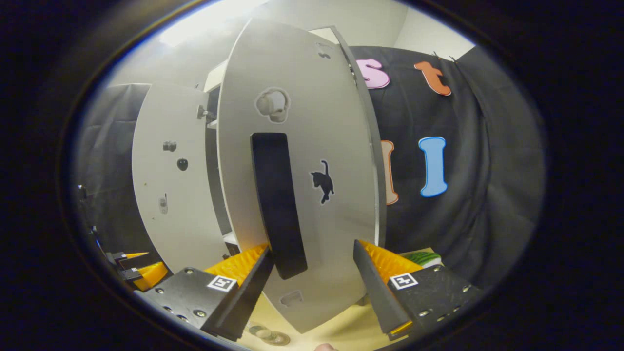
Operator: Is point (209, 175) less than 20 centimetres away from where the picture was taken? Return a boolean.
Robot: False
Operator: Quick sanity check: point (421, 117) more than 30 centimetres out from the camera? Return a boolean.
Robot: True
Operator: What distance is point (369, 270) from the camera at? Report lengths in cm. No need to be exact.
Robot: 9
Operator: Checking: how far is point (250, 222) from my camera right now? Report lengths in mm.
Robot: 128
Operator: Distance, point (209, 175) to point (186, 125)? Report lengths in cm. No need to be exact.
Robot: 21
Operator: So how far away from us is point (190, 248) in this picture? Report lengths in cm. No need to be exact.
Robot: 30
